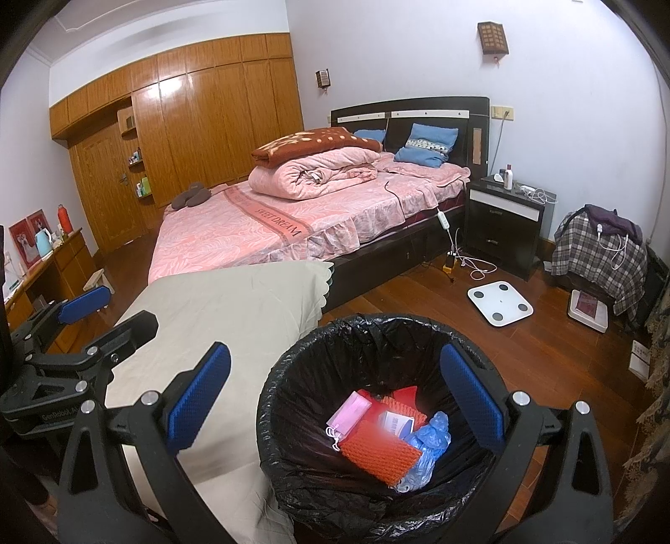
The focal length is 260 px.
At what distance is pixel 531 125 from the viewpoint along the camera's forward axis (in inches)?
40.02

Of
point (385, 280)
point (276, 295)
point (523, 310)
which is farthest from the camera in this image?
point (385, 280)

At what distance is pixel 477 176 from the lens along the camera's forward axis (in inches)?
57.87

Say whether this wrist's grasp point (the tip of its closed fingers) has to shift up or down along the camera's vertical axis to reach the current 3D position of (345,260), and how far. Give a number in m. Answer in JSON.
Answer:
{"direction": "up", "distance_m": 0.102}

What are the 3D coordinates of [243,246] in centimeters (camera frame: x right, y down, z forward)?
(-35.8, -11.0, 95.4)

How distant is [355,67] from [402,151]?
1268mm

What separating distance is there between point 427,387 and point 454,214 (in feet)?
4.227

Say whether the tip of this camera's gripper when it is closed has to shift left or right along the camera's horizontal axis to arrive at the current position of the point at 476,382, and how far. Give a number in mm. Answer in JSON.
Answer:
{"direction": "right", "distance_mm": 55}

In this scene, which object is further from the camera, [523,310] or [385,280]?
[385,280]

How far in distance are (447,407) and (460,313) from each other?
0.848 metres

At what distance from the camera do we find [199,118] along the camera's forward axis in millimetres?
2462

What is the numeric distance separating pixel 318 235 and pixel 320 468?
903 millimetres

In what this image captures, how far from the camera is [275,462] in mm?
224

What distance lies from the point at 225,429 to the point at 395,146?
7.343ft

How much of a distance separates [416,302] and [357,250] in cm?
38.2

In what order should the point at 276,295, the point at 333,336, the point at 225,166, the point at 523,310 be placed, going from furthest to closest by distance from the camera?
the point at 225,166
the point at 523,310
the point at 276,295
the point at 333,336

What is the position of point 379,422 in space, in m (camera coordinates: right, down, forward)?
(0.070, 0.238, 0.358)

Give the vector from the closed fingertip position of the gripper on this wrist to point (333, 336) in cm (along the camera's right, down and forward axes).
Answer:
(-0.5, 6.0, 26.4)

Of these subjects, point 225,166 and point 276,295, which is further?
point 225,166

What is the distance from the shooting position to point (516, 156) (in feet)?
3.945

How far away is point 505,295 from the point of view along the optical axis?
1.100 meters

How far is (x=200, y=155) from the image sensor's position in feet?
8.873

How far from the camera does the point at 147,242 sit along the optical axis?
9.021 feet

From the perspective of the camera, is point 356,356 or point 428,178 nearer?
point 356,356

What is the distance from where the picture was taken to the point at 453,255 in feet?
4.612

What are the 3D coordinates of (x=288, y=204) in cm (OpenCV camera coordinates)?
(-24.8, -37.1, 130.0)

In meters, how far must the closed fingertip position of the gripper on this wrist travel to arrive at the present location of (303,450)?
0.243
